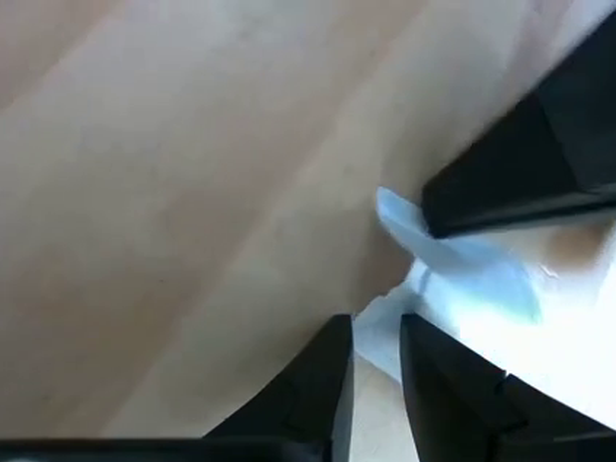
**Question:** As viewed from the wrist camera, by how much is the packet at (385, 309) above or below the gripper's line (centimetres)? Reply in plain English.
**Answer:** In the end effector frame, the vertical misalignment between the approach axis and the packet at (385, 309) is 0.4 cm up.

